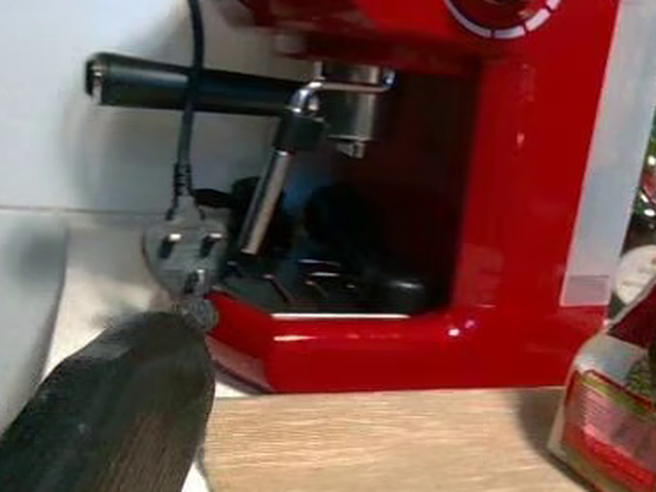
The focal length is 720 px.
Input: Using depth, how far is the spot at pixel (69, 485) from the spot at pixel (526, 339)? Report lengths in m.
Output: 0.361 m
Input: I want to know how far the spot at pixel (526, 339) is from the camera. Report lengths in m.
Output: 0.395 m
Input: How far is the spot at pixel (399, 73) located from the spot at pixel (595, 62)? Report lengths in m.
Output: 0.115 m
